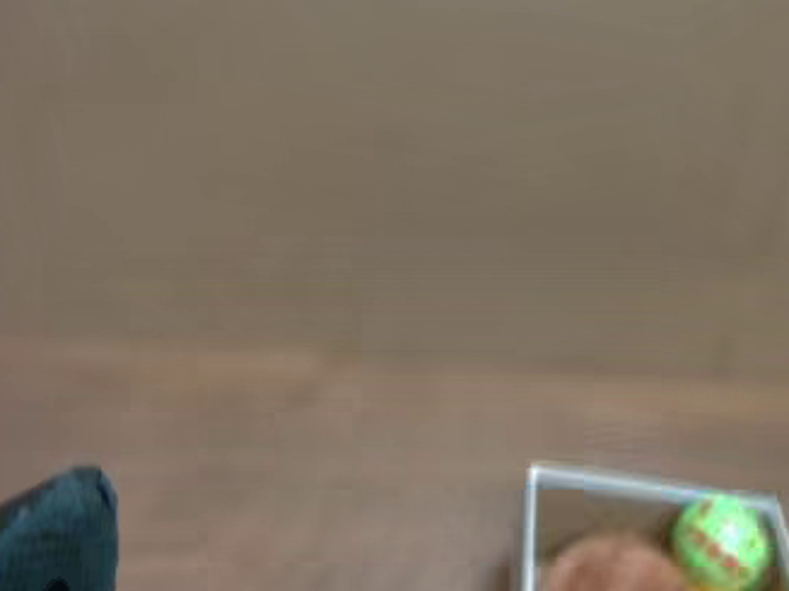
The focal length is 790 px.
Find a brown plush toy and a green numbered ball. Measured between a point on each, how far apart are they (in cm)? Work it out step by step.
Brown plush toy: pixel (616, 589), depth ≈ 50.6 cm
Green numbered ball: pixel (725, 546), depth ≈ 53.0 cm
Offset in the image plane ≈ 7.9 cm
Depth offset = 53.0 - 50.6 = 2.4 cm
Distance = √(offset in the image plane² + depth offset²) = √(7.9² + 2.4²) = 8.3 cm
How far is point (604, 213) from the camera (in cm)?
76.0
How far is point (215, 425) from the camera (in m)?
0.695
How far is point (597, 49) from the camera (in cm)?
67.4
